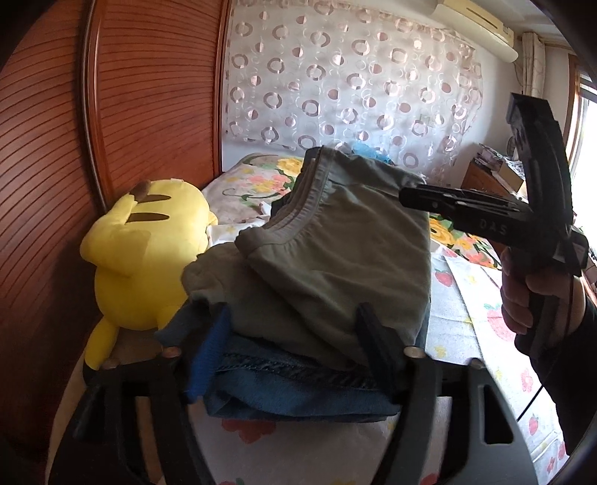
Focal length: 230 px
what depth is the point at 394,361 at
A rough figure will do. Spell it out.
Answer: seven centimetres
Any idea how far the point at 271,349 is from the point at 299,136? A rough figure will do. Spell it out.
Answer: one hundred eighty-seven centimetres
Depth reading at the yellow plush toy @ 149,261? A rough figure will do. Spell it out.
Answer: thirty centimetres
